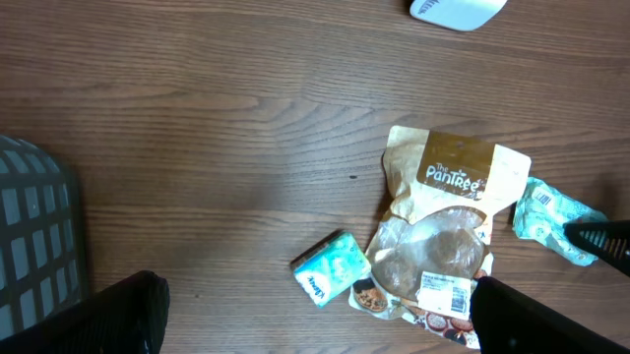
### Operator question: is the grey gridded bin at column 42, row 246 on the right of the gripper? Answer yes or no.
no

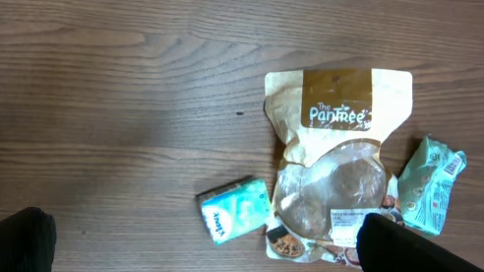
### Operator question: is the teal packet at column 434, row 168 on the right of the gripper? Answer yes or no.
yes

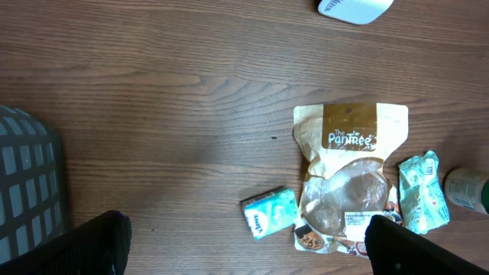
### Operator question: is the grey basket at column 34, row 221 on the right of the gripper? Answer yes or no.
no

